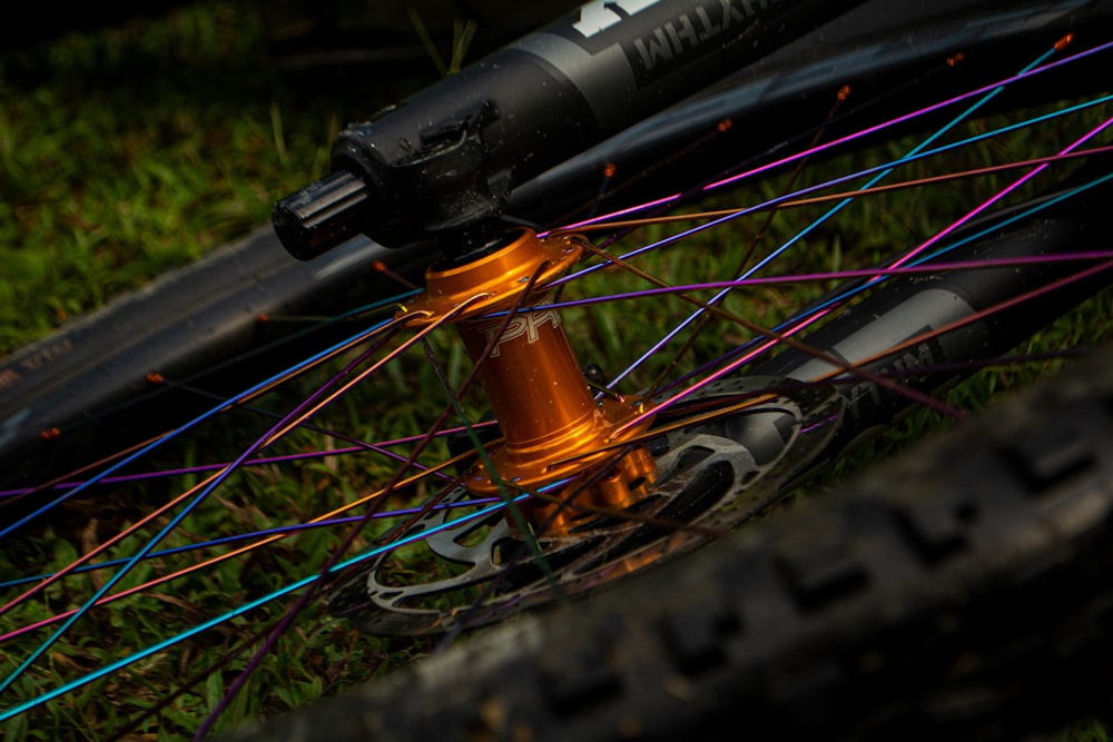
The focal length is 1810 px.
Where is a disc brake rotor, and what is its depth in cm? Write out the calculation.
Position in the image: (601, 538)
Opposite edges: (334, 614), (841, 409)
Span in the image = sqrt((841 - 334)**2 + (614 - 409)**2) = 547 px
True span ~ 17.5 cm
Distance = focal length * true span / span in the image = 1810 * 17.5 / 547 = 57.9 cm
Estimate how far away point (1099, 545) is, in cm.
41.1
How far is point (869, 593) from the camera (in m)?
0.406
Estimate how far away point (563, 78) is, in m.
0.610
